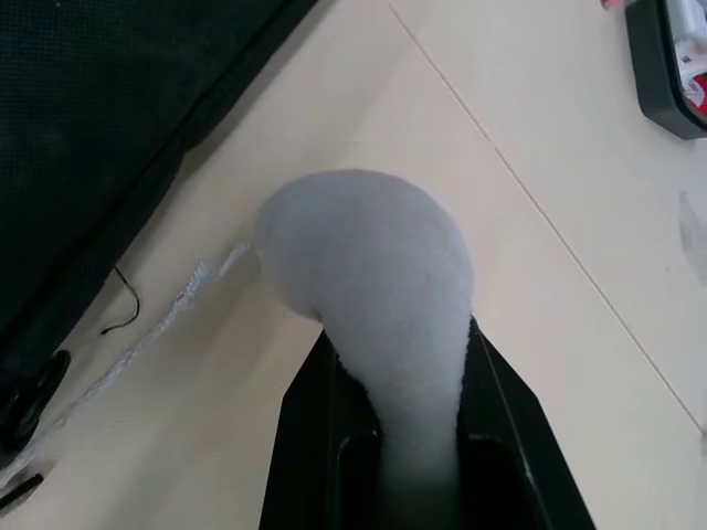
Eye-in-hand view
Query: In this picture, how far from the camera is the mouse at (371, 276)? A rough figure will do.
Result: Approximately 6 cm
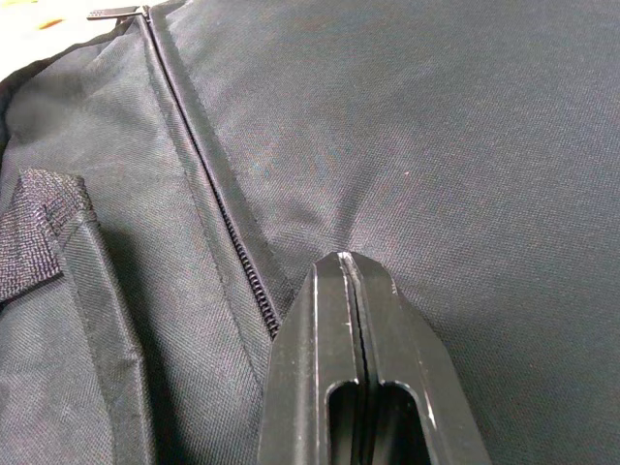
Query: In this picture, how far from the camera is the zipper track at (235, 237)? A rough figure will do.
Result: Approximately 11 cm
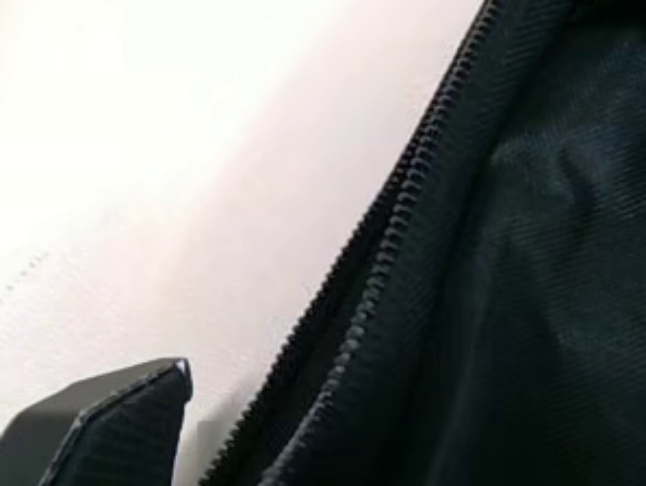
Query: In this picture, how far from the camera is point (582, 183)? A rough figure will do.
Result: Approximately 10 cm
